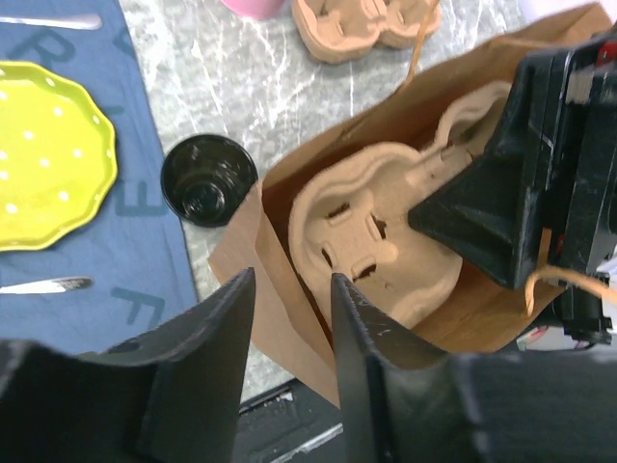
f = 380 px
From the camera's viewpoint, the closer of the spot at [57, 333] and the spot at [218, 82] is the spot at [57, 333].
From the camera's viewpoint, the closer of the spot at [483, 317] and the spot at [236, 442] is the spot at [483, 317].
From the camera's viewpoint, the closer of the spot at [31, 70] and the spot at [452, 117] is the spot at [452, 117].
